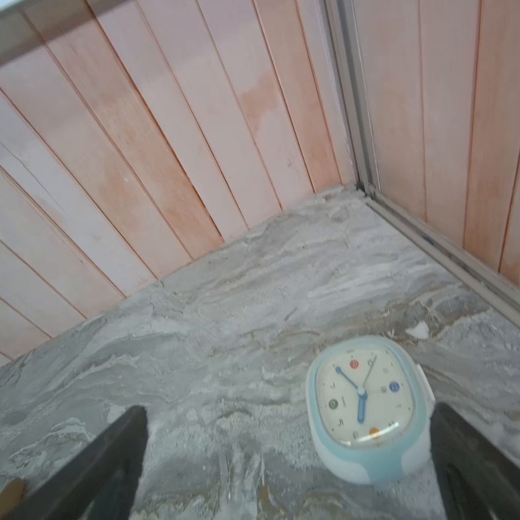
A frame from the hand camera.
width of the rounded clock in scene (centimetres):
9.8
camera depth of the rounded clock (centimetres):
22.1
